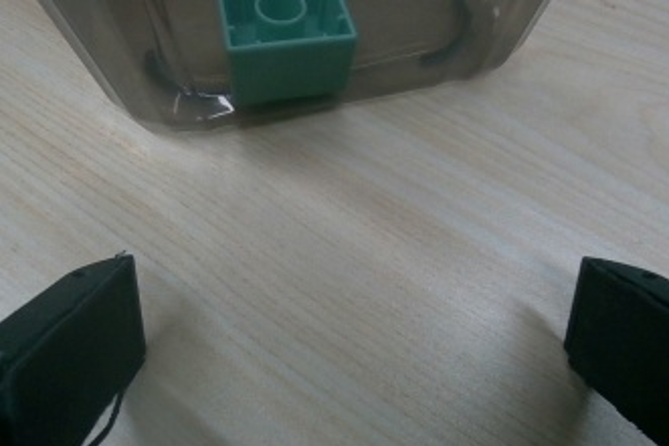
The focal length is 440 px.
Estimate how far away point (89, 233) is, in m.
0.11
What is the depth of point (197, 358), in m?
0.10
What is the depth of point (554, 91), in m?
0.13
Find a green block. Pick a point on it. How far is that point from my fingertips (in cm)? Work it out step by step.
Where the fingertips would meet: pixel (349, 267), depth ≈ 11.2 cm
Green block: pixel (290, 35), depth ≈ 10.8 cm
Ahead = object depth - fingertip depth = 10.8 - 11.2 = -0.4 cm
Right of the fingertips ≈ -1.5 cm
Down from the fingertips ≈ -5.8 cm
Straight-line distance = √(ahead² + right² + down²) = √((-0.4)² + (-1.5)² + (-5.8)²) = 6.0 cm
